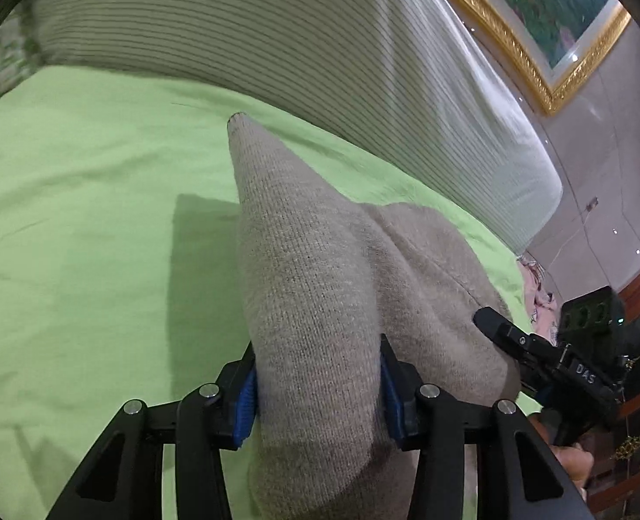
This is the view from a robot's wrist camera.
the surface at column 210, row 51 distance from lens (centimeters) = 26
shallower of the surface at column 498, row 145 and the surface at column 99, row 287 = surface at column 99, row 287
the surface at column 331, row 369 z distance from camera (centimeters) = 8
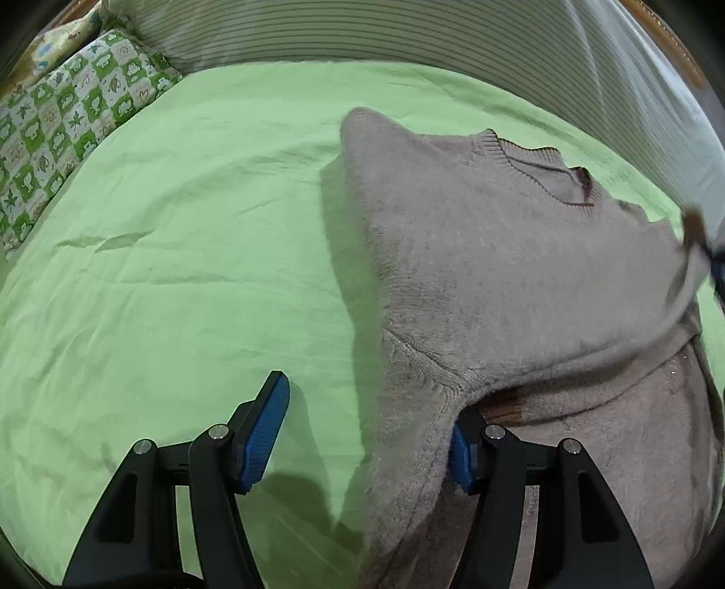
the surface at column 132, row 301 distance from lens (centimeters) = 13
shallower of the surface at column 490, row 126 and the surface at column 321, row 447 = surface at column 321, row 447
the surface at column 451, row 399 z distance from camera (centimeters) = 9
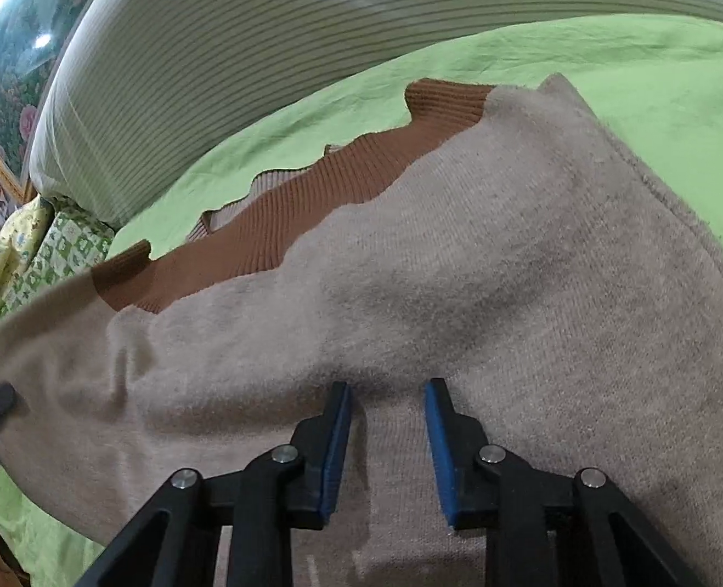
the surface at column 554, row 441 distance from lens (centimeters) = 8
shallower of the surface at column 360, row 406 and the surface at column 151, row 190 = surface at column 360, row 406
the surface at column 191, row 148 z distance from camera (centimeters) = 36
